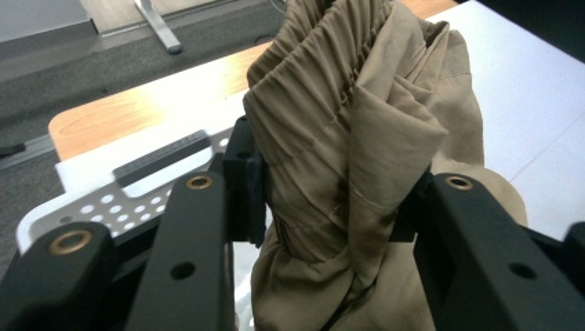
Input: Distance between the spot at [218, 29] and the spot at [108, 168] please
Use millimeters. Leave out the unit.
Output: 1494
Input: The spot at [566, 36] vs the spot at [382, 196], which is nearer the lens?
Output: spot at [382, 196]
Input: I want to know how far the spot at [472, 213] is from the camera. Use millimeters. Leave out the unit.
Output: 69
Input: What's the straight distance from the spot at [84, 166] over to the spot at [382, 196]? Use millimeters. Leave out the unit.
Output: 338
Input: What's the range from the camera to the spot at [218, 29]? Use millimeters. Leave out the unit.
Output: 1600
